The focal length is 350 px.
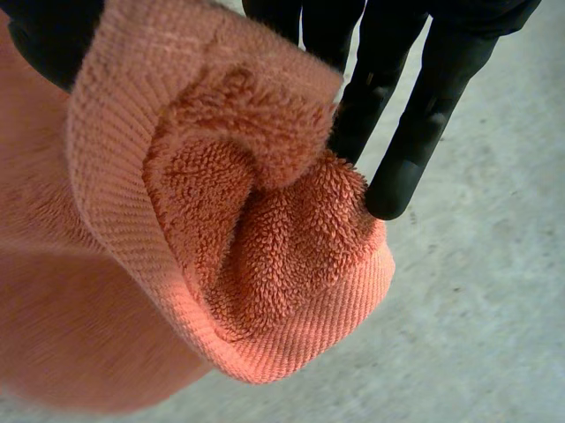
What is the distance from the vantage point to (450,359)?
2.202 ft

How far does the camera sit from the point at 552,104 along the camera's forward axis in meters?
0.852

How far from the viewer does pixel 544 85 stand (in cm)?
85.2

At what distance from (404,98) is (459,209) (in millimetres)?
258

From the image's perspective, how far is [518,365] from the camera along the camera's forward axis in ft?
2.366

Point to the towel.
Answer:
(221, 264)

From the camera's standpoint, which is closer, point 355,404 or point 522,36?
point 355,404

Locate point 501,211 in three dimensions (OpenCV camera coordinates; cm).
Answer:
(49.0, 0.5, 76.0)

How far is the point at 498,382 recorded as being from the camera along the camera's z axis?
70.1cm

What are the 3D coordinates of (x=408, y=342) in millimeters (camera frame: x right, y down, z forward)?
(241, 250, 646)

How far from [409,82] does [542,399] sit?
0.726 meters

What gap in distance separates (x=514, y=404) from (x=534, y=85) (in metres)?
0.732

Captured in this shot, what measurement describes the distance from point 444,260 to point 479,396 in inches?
10.87

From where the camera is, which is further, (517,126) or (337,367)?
(517,126)

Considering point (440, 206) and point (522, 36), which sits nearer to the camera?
point (440, 206)

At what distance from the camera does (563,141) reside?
85.1 centimetres

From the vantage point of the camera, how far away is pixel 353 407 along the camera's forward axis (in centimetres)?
59.7

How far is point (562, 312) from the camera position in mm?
780
